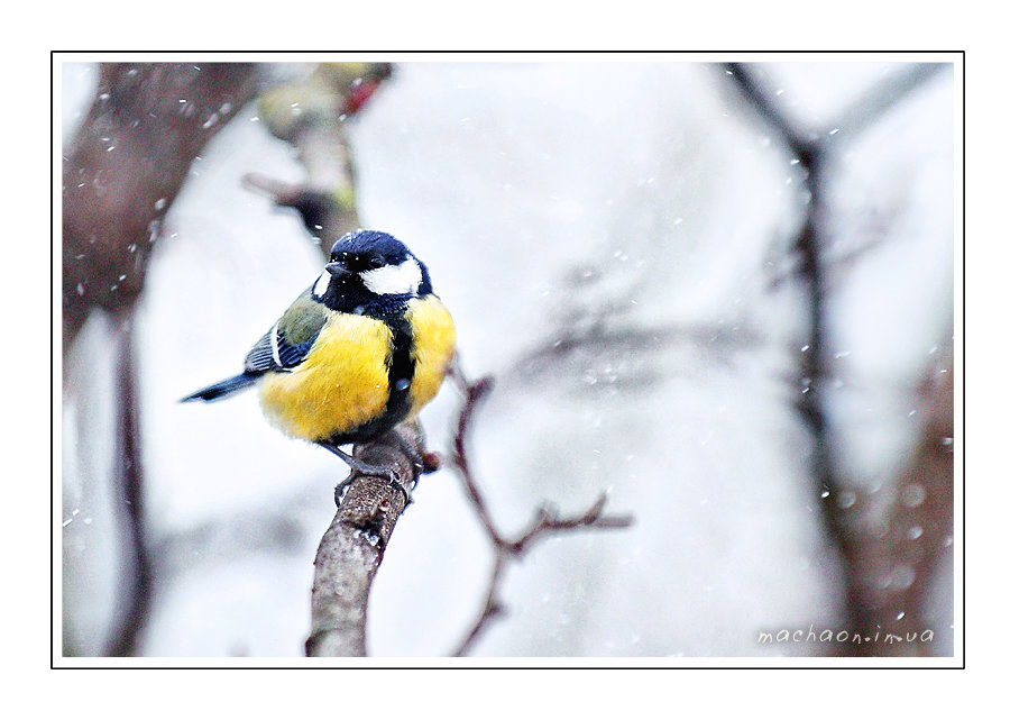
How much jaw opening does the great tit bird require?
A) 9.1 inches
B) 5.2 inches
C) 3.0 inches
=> C)
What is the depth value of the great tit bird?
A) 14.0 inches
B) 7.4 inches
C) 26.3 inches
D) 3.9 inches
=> A)
